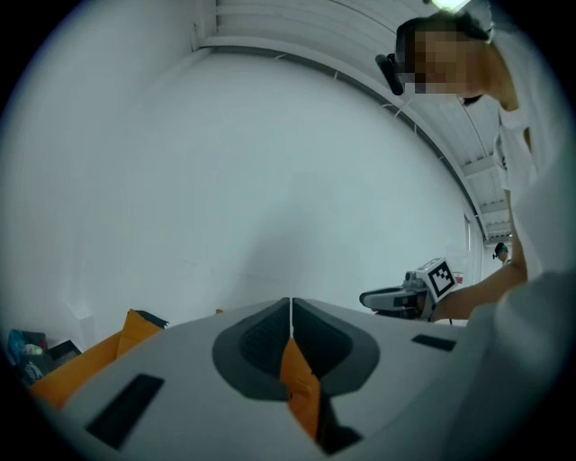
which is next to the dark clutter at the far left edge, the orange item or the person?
the orange item
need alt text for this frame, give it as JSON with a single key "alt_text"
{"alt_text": "Fisheye wrist-camera view of dark gripper jaws over a pale surface, with a person in white holding another gripper on the right"}
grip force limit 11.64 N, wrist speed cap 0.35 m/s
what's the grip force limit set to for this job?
11.64 N
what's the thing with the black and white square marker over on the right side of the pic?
a hand-held gripper
Estimate the extra distance from the camera to the surface at (212, 133) compared with the surface at (192, 293). Give it in metres.
0.089
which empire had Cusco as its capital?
the Inca Empire
